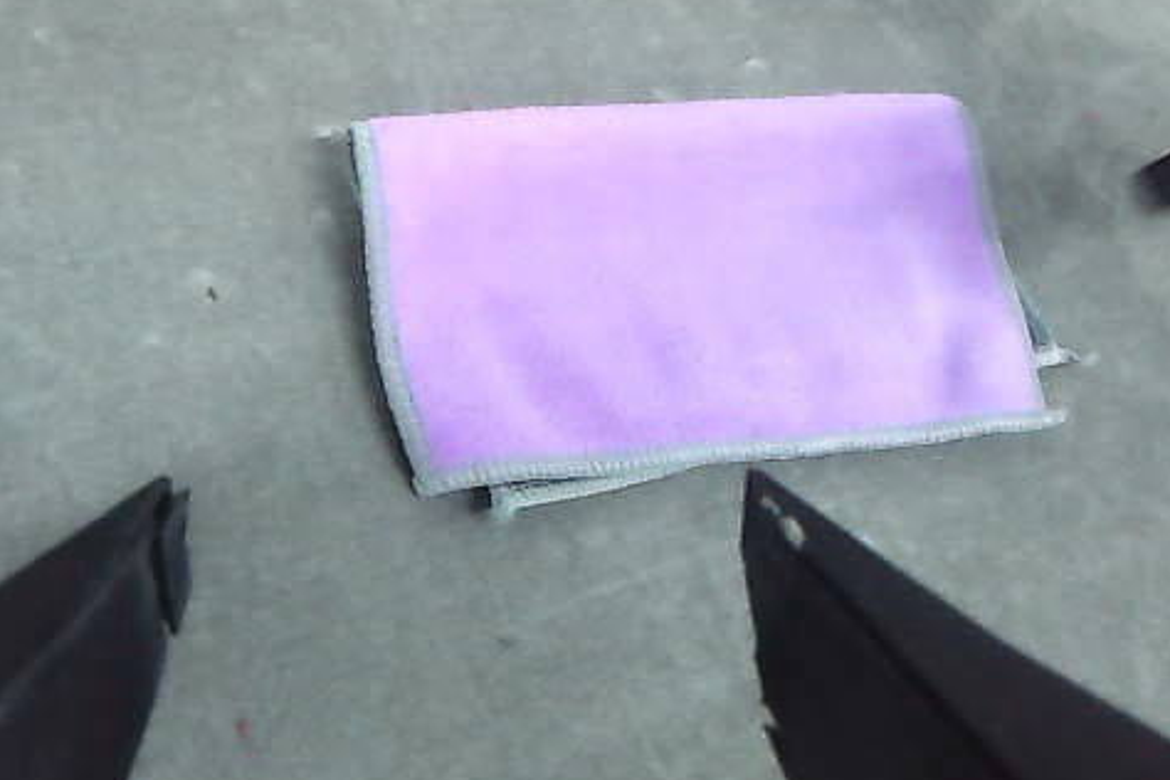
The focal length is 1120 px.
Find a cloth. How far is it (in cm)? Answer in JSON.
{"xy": [623, 294], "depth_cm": 34.2}
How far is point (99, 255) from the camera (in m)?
0.311
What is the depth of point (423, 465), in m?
0.300
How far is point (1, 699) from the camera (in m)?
0.084
